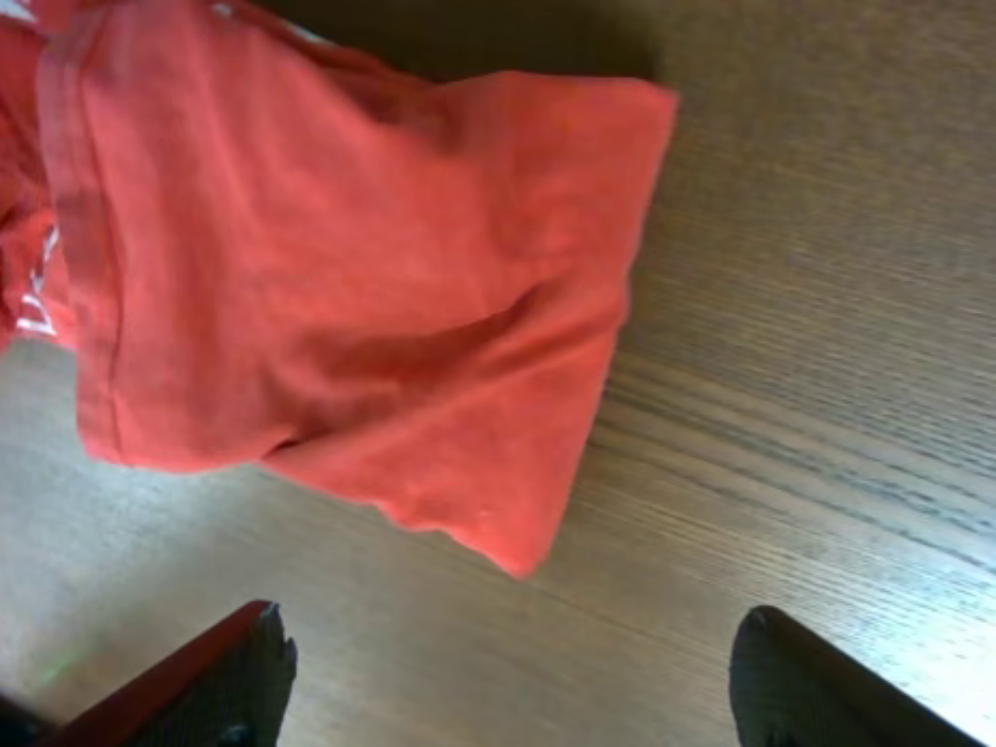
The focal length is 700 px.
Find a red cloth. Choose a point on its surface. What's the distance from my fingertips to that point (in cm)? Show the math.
Where the fingertips would meet: at (507, 640), depth ≈ 9.5 cm
Red cloth: at (350, 228), depth ≈ 19.7 cm
Forward = object depth - fingertip depth = 19.7 - 9.5 = 10.2 cm
Right of the fingertips ≈ -4.4 cm
Down from the fingertips ≈ -7.9 cm
Total distance = √(forward² + right² + down²) = √(10.2² + (-4.4)² + (-7.9)²) = 13.6 cm
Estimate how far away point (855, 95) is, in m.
0.188
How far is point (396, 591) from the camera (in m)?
0.302
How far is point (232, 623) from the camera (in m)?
0.083
